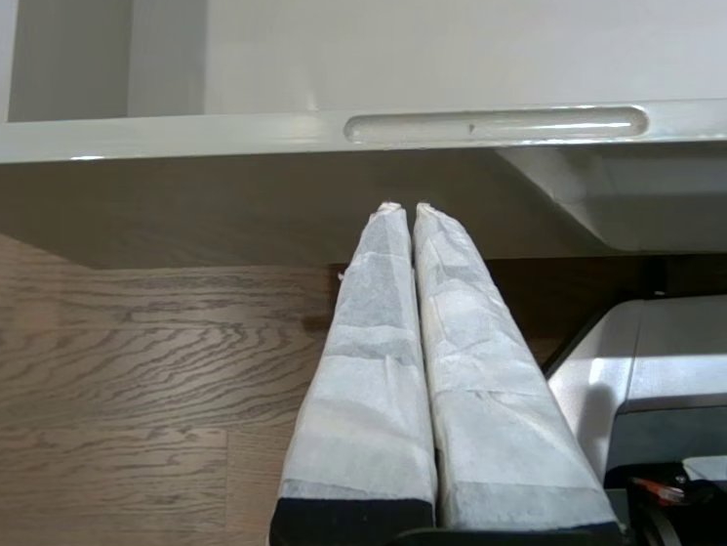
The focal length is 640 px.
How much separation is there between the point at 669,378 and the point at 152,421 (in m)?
0.623

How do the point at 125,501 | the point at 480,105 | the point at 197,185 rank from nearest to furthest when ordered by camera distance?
the point at 197,185 < the point at 480,105 < the point at 125,501

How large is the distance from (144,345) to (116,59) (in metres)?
0.474

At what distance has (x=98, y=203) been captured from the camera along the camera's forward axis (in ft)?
1.079

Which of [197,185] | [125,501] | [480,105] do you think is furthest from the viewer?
[125,501]

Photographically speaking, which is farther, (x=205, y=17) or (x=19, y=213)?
(x=205, y=17)

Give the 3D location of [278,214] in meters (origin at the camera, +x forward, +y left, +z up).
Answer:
(0.349, 0.047, 0.032)

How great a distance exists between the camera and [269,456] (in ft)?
2.714

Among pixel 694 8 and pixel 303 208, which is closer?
pixel 303 208

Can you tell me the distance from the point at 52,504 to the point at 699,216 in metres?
0.830

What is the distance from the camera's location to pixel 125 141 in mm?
269

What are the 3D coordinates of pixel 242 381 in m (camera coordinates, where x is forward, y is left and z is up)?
(0.845, 0.162, -0.144)

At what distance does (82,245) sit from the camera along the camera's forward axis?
1.347 feet

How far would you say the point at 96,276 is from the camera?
0.879 meters

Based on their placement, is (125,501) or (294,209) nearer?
(294,209)

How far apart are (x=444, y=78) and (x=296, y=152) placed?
0.881 feet

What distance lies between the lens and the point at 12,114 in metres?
0.335

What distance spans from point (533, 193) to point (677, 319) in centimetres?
36.2

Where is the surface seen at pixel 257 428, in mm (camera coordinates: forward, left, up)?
(833, 141, -204)

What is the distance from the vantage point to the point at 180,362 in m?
0.852

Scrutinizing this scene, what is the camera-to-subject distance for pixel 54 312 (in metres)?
0.874

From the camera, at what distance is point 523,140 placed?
0.865 ft

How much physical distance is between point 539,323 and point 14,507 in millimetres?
724
